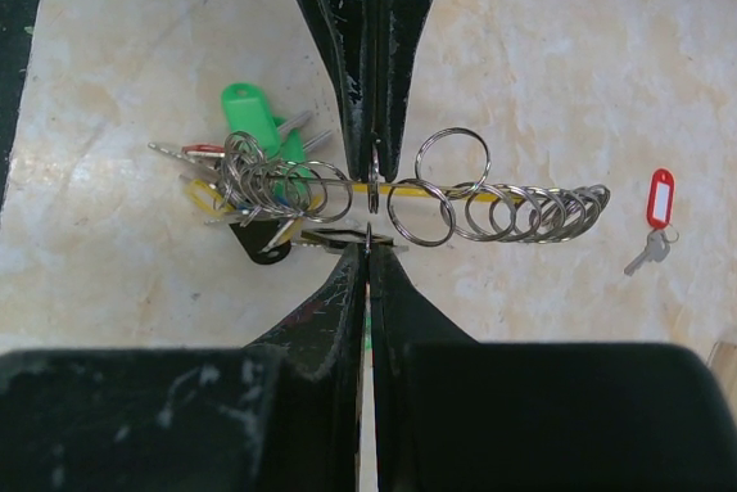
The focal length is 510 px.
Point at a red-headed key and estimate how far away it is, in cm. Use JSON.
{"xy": [660, 199], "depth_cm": 39.5}
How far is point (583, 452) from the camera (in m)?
0.030
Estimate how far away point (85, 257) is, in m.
0.229
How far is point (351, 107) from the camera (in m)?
0.129
